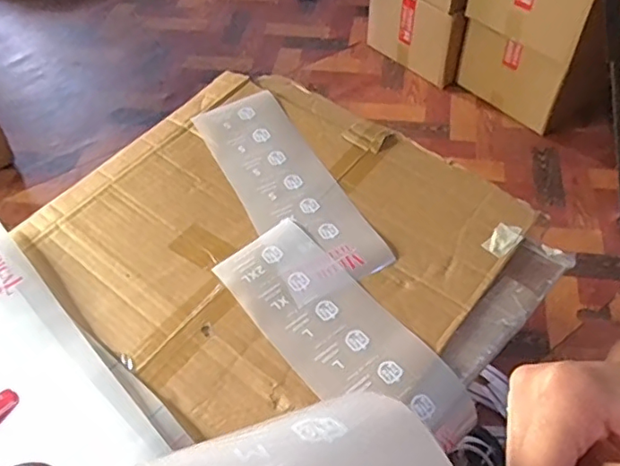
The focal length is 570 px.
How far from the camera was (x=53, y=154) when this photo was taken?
1.518m

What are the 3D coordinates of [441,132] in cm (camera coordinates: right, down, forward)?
(35.8, -27.5, 156.2)

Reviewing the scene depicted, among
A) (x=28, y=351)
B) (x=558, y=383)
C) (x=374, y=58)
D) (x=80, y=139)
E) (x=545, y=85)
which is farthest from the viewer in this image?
(x=374, y=58)

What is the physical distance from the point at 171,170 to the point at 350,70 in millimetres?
1137

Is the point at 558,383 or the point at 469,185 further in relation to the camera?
the point at 469,185

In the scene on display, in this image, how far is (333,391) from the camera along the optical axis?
1.762 feet

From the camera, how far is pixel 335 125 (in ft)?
2.517

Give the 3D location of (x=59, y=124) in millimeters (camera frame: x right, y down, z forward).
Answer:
(-677, -294, 1549)

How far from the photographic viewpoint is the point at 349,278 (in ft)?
2.027

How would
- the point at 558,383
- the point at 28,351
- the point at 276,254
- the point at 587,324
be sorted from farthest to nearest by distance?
1. the point at 587,324
2. the point at 276,254
3. the point at 28,351
4. the point at 558,383

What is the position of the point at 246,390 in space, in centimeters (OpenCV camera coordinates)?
(-6.0, 14.9, 54.5)

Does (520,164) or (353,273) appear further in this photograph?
(520,164)

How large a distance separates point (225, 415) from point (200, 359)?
64 mm

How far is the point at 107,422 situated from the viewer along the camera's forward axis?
513mm

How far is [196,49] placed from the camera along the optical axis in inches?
71.47

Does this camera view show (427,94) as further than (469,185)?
Yes

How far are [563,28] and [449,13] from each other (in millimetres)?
327

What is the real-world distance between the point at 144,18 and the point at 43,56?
14.01 inches

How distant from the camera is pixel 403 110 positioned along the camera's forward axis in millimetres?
1607

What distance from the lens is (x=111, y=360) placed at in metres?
0.568

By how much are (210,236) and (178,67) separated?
1.261 meters

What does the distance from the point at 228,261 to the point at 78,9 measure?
5.991 ft

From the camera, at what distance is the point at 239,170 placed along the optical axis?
0.724m
